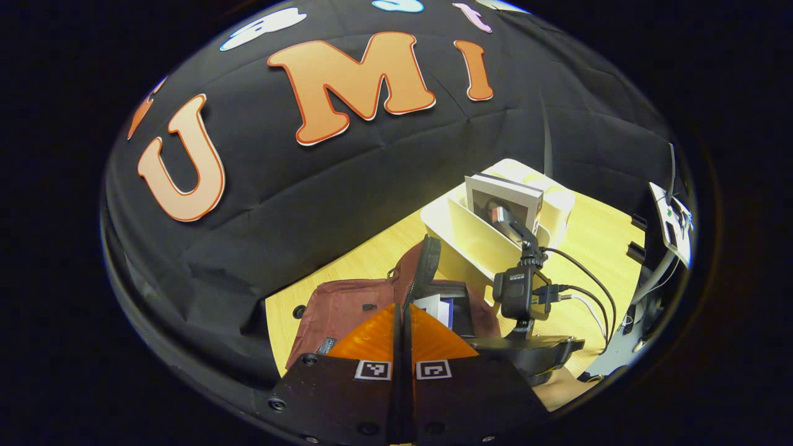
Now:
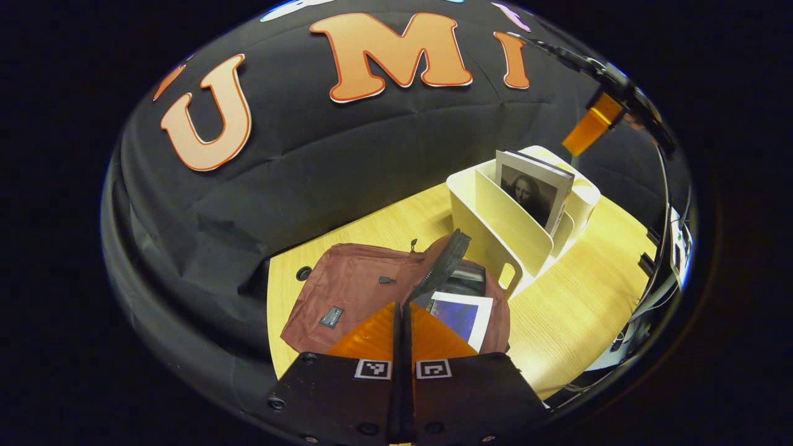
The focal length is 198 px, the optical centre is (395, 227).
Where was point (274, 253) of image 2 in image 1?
[268, 294]
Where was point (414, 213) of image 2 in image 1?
[396, 243]
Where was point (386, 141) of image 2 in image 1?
[357, 178]
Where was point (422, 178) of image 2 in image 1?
[399, 208]
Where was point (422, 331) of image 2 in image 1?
on the gripper
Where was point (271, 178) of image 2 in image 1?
[252, 226]
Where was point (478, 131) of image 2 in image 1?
[447, 152]
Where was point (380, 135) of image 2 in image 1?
[351, 173]
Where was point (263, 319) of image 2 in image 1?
[270, 355]
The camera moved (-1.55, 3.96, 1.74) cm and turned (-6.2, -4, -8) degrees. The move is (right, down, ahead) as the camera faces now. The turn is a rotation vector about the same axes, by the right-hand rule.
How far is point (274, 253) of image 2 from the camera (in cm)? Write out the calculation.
Match in image 1: (268, 294)
Lens distortion: too large to triangulate
Estimated depth ~ 58.2 cm
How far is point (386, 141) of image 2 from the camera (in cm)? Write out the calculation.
Match in image 1: (357, 178)
Lens distortion: too large to triangulate
Estimated depth ~ 45.1 cm
